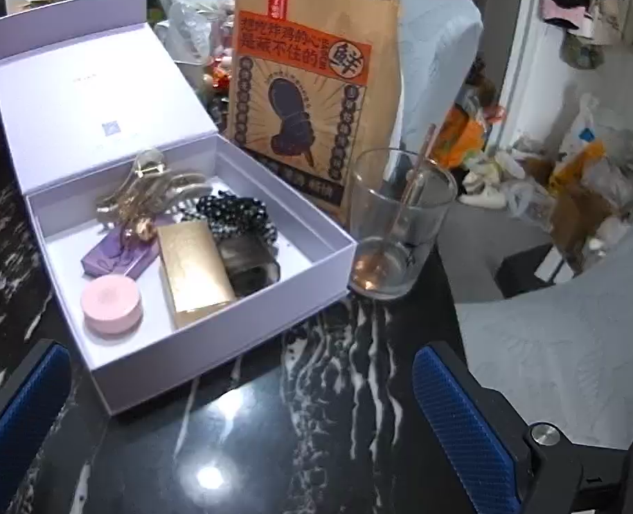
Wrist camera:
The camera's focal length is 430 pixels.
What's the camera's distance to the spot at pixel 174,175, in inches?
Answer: 17.4 in
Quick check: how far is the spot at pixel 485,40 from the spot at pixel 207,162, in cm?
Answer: 224.1 cm
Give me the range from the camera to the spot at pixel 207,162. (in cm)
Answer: 46.1 cm
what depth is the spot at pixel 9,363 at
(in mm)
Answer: 269 mm
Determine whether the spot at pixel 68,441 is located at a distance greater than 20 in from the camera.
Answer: no
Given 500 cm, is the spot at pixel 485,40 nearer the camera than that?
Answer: yes
